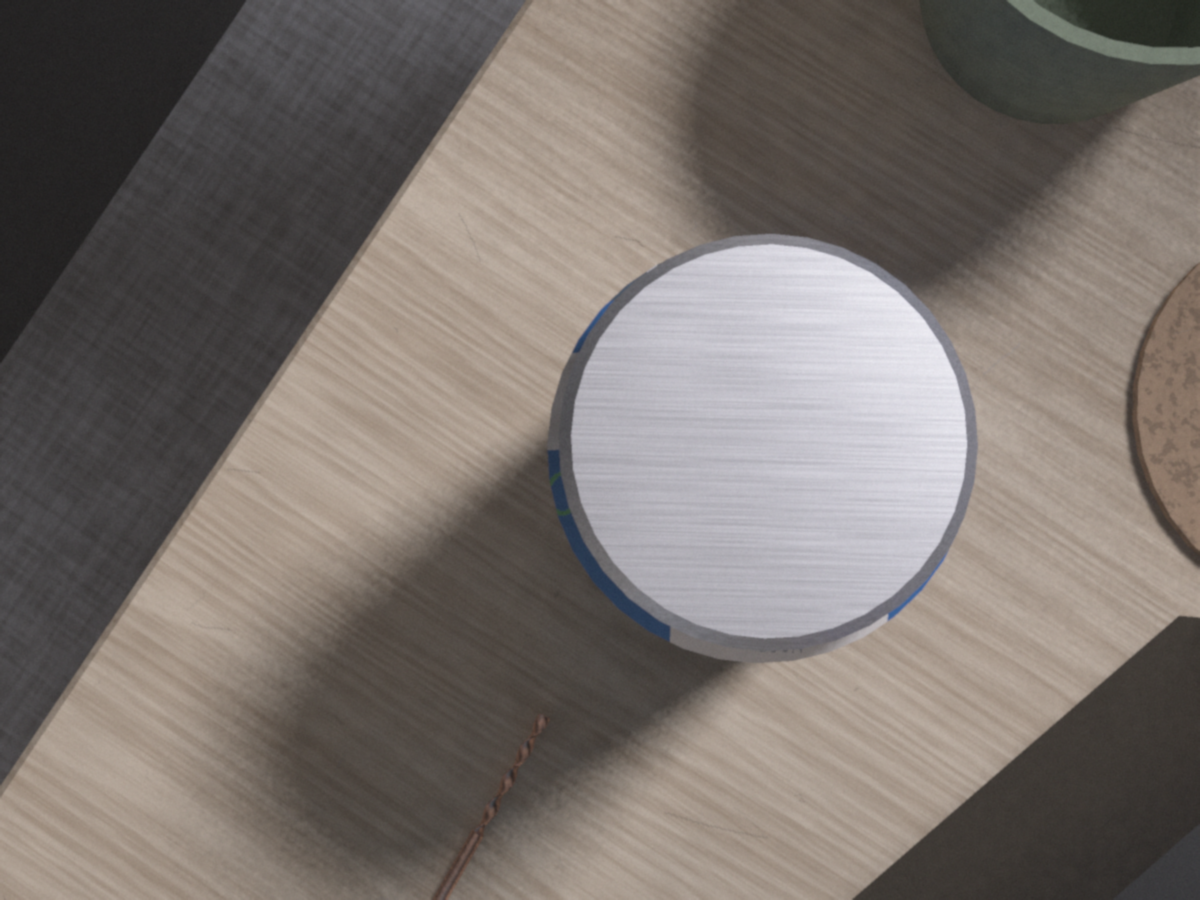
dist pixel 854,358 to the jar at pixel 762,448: 1.9 centimeters.
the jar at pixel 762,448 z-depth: 25.9 centimeters.
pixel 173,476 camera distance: 118.7 centimeters.
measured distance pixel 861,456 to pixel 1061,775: 12.4 centimeters.
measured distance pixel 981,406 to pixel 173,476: 87.9 centimeters.
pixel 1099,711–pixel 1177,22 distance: 15.6 centimeters.
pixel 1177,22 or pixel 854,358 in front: Pixel 854,358.
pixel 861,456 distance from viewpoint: 25.8 centimeters.
